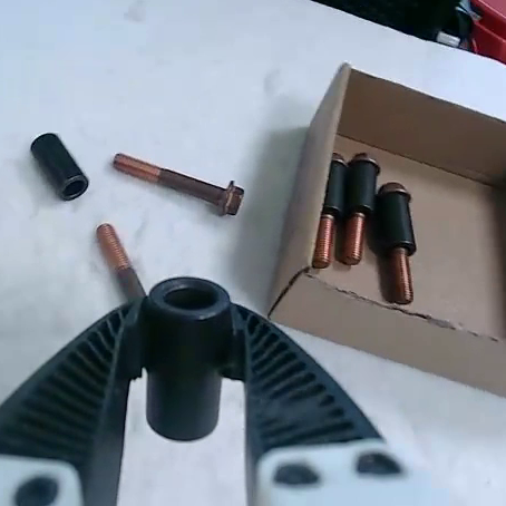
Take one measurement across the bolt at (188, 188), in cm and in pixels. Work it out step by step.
True span ≈ 7.1 cm
Edge pixels: (118, 170), (240, 201)
Span in the image = √((240 - 118)² + (201 - 170)²) = 126 px
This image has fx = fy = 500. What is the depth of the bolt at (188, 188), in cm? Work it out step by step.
Distance = focal length × true span / span in the image = 500 × 7.1 / 126 = 28.2 cm
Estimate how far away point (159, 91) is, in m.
0.327
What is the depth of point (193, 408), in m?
0.130
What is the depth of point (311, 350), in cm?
24.0
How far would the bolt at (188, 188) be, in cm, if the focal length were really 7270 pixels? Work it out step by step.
Distance = focal length × true span / span in the image = 7270 × 7.1 / 126 = 409.7 cm
